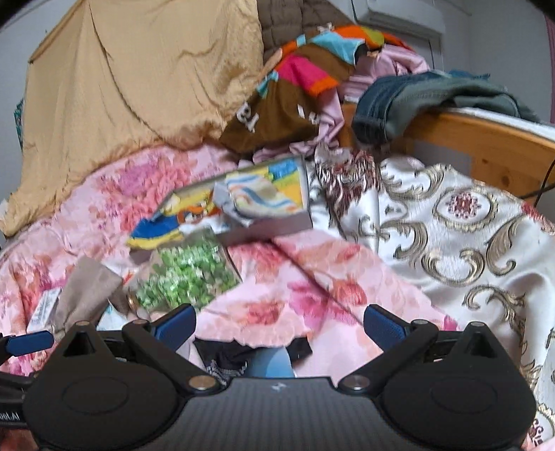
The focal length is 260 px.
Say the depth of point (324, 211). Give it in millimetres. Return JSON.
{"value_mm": 453}

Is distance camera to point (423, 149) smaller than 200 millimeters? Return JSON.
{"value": false}

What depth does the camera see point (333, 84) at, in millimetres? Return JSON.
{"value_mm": 560}

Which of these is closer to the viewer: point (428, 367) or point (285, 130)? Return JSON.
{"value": "point (428, 367)"}

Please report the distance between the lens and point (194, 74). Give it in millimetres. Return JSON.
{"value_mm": 928}

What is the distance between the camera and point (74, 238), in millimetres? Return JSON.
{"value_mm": 552}

